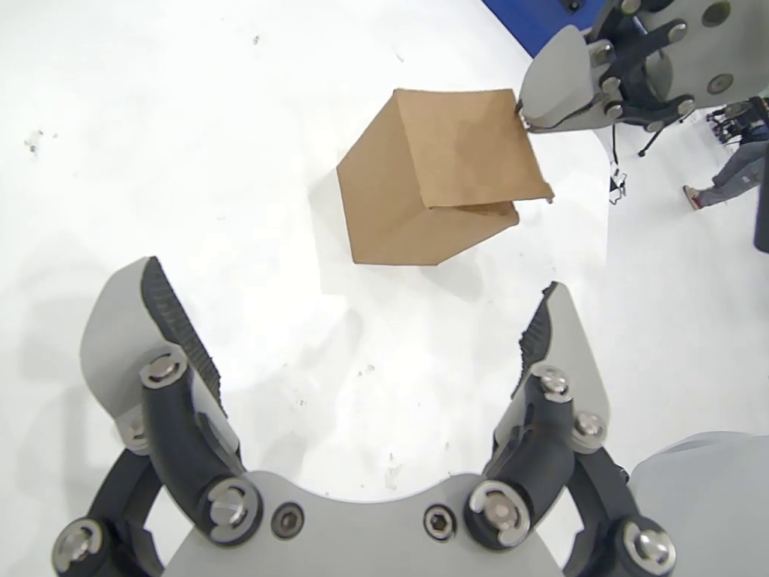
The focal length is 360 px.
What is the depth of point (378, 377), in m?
0.23
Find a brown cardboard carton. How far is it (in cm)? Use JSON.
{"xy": [433, 176], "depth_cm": 19.3}
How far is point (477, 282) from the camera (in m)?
0.31
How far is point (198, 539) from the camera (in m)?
0.05
